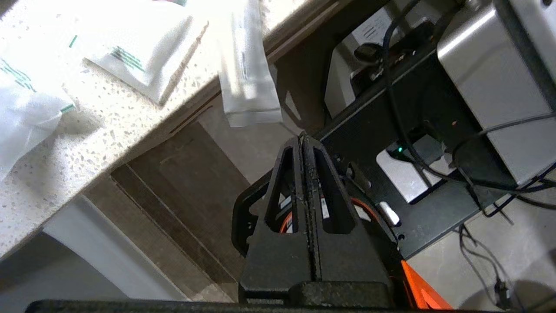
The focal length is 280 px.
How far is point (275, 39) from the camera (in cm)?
22.4
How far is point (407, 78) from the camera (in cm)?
22.7
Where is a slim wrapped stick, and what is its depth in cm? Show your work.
Position in the image: (247, 74)
Edges: (221, 67), (266, 59)
Size in the image = √((266 − 221)² + (67 − 59)²) = 46 px
True size ≈ 3.3 cm
Depth = focal length × true size / size in the image = 280 × 3.3 / 46 = 20.1 cm
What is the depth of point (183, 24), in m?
0.20
